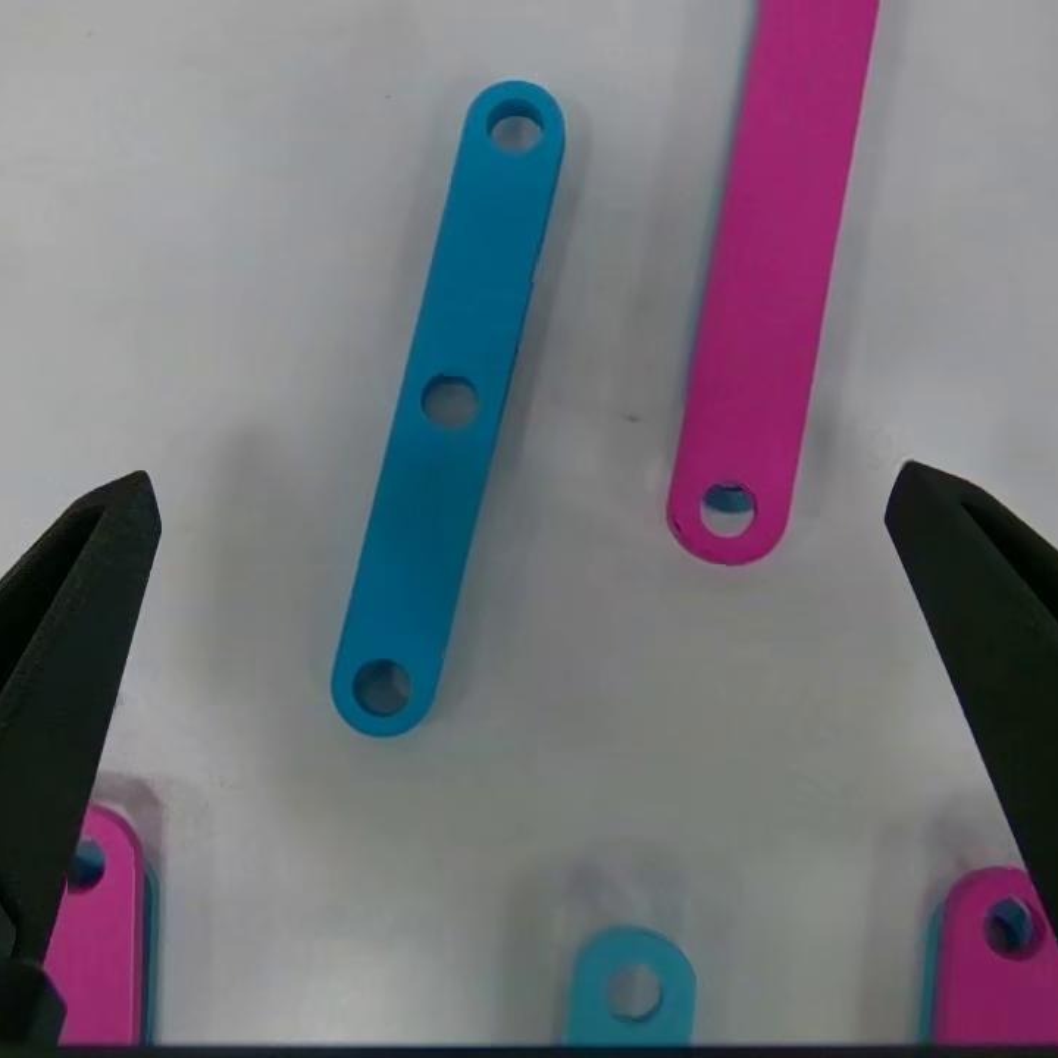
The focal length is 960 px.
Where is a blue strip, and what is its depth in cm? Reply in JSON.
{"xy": [394, 637], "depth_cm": 16.3}
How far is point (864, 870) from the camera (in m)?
0.167
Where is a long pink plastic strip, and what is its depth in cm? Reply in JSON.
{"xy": [805, 46], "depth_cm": 16.6}
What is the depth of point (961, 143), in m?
0.180
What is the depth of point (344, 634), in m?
0.164
